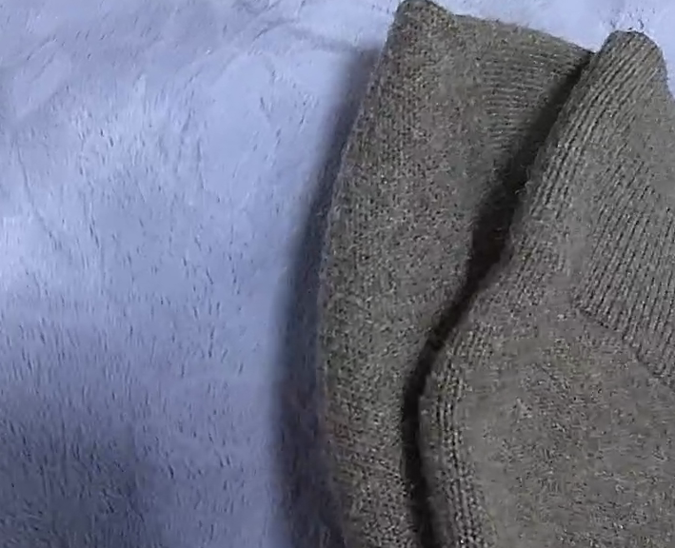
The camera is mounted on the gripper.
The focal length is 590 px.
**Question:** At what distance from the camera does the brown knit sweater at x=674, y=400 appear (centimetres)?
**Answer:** 13.9cm.

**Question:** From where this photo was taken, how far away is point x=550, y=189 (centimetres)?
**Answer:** 13.4cm.

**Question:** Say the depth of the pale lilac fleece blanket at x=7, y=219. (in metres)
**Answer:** 0.112m.

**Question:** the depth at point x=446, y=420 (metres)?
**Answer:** 0.105m.

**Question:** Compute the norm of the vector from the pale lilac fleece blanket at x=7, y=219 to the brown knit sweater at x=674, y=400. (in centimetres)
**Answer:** 17.2cm.

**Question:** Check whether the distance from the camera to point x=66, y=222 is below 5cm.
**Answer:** No.

